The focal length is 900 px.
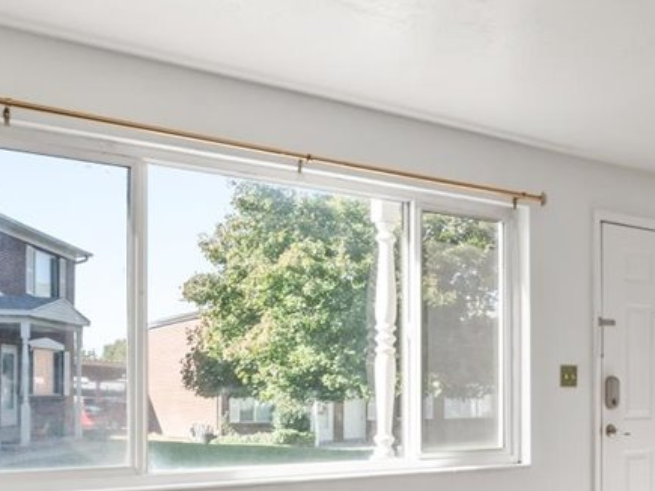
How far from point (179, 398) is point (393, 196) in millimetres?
1362

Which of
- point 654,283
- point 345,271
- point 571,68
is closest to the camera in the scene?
point 571,68

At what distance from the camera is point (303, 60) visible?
11.9 ft

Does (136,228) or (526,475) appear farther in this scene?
(526,475)

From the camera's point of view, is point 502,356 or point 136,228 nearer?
point 136,228

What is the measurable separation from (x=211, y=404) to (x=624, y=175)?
8.70ft

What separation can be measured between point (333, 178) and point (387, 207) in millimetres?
325

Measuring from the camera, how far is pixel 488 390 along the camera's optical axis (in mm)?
4429

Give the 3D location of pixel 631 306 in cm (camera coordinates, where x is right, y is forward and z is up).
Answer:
(171, 484, -33)

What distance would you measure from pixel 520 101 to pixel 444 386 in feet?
4.52

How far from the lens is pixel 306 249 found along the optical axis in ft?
13.3

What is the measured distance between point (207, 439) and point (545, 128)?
213cm

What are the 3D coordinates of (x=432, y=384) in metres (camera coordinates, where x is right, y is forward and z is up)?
(0.51, 4.25, -0.67)

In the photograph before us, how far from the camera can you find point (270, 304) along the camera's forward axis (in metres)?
3.95

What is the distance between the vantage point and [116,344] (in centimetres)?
359

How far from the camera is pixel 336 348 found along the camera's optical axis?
4.07 metres

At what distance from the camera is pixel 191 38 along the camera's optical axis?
3487 millimetres

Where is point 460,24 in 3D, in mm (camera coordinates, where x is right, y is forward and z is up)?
(472, 3183, 748)

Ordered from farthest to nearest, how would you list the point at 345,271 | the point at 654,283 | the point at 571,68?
1. the point at 654,283
2. the point at 345,271
3. the point at 571,68

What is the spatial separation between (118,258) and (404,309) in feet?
4.31

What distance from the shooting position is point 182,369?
3.70 m

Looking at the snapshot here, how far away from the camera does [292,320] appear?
398cm

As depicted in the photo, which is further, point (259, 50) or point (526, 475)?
point (526, 475)
